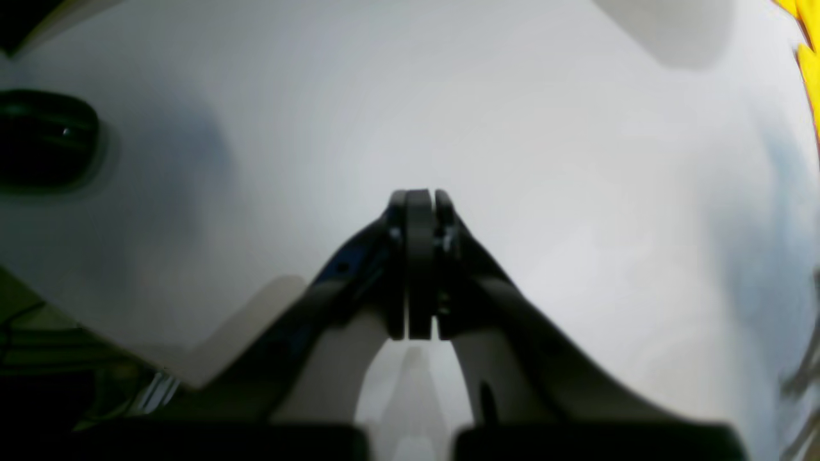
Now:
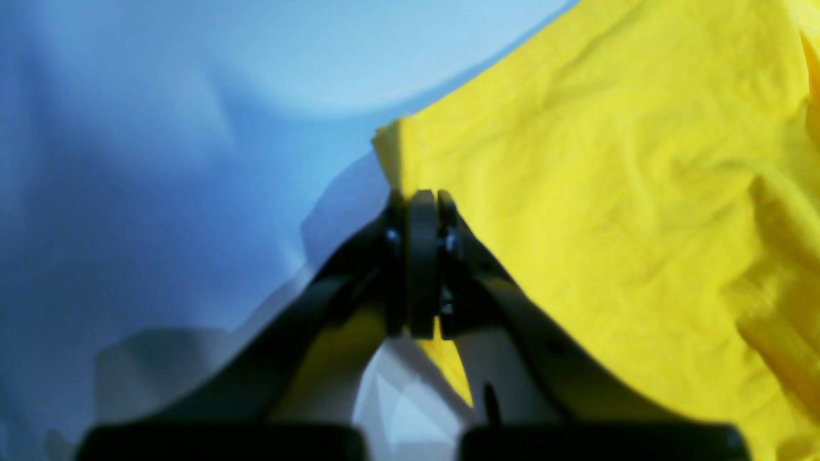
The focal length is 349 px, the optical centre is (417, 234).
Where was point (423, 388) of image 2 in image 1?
hidden
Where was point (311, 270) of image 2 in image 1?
hidden
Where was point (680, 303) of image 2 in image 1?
[696, 300]
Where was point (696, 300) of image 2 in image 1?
[706, 299]
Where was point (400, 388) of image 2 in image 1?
hidden
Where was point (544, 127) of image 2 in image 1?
[610, 177]
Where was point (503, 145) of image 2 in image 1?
[584, 186]
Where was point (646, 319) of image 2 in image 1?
[671, 308]
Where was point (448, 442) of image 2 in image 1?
hidden
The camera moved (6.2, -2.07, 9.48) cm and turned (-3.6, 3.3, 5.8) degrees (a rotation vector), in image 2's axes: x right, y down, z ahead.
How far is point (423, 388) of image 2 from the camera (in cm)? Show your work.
Match in image 1: hidden, so can't triangulate
Depth ≈ 14.5 cm
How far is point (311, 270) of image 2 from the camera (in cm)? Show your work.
Match in image 1: hidden, so can't triangulate
Depth ≈ 15.3 cm
